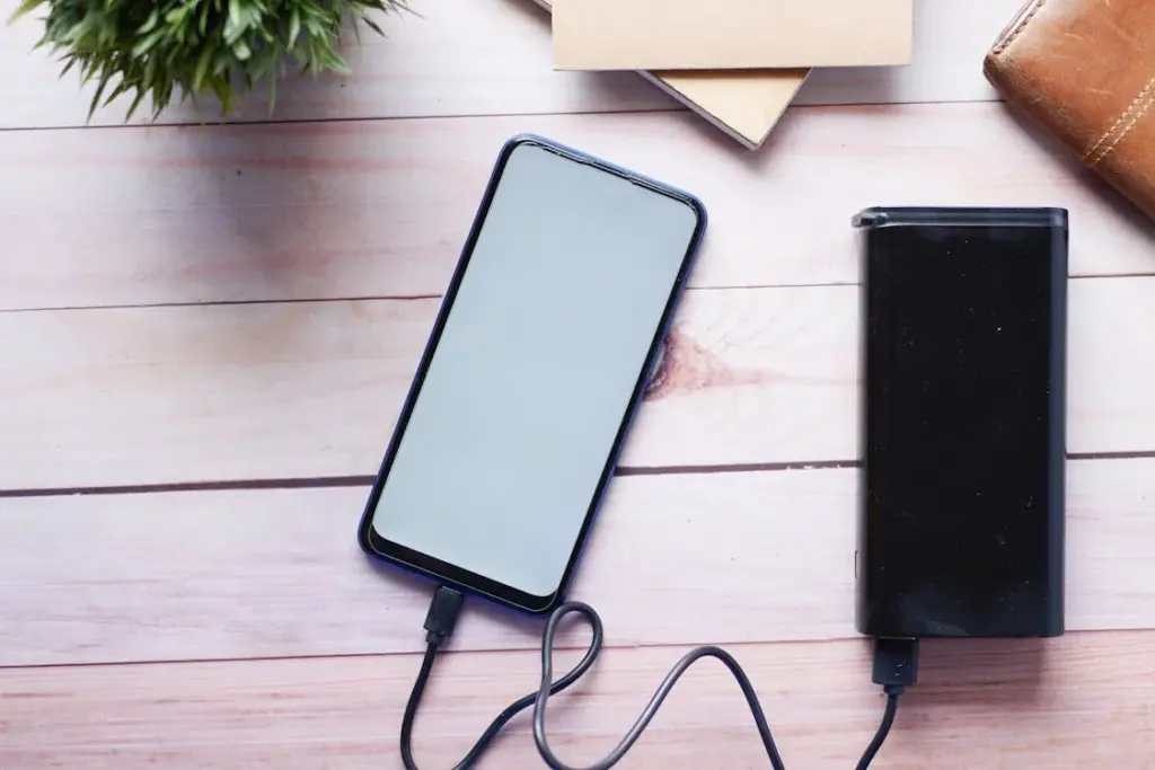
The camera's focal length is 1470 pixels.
- the smartphone at pixel (x=532, y=374) z-depth (meters): 0.526
- distance camera to the power bank at pixel (x=962, y=423) (meters): 0.507
- depth of the point at (x=522, y=479) (meters): 0.528
- depth reading for the point at (x=640, y=551) (meters): 0.535
- the point at (x=600, y=458) camera depth (meters): 0.527
- range to the point at (x=1050, y=539) (meters): 0.511
